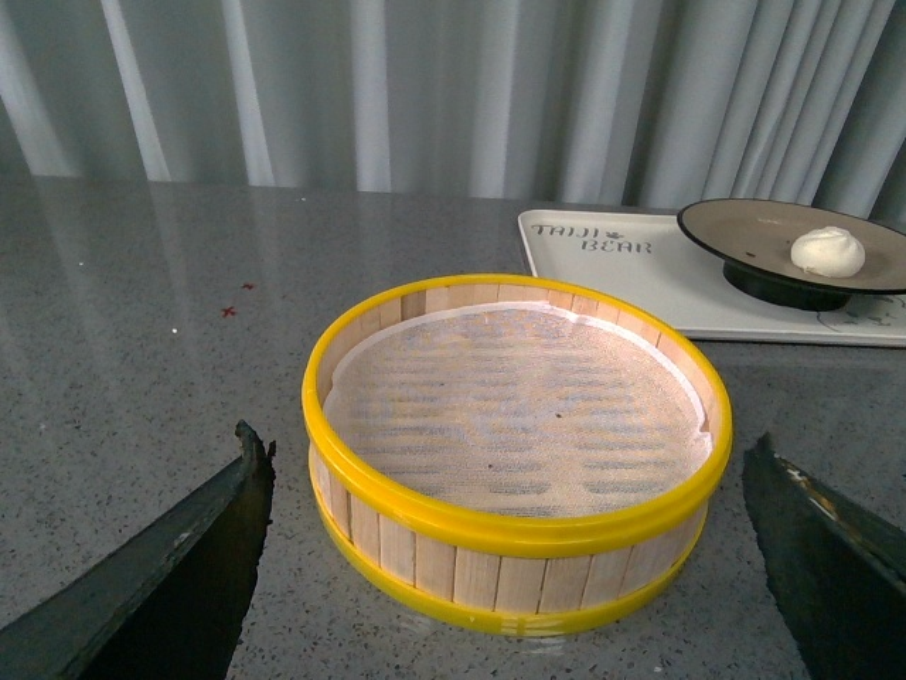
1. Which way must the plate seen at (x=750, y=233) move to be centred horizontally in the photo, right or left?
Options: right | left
left
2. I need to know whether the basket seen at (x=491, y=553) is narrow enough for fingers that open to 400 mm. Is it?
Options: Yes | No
Yes
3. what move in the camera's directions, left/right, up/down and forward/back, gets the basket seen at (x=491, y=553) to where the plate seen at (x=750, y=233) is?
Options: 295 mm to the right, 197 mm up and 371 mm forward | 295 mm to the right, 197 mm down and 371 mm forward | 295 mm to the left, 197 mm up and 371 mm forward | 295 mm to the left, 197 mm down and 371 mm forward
295 mm to the right, 197 mm up and 371 mm forward
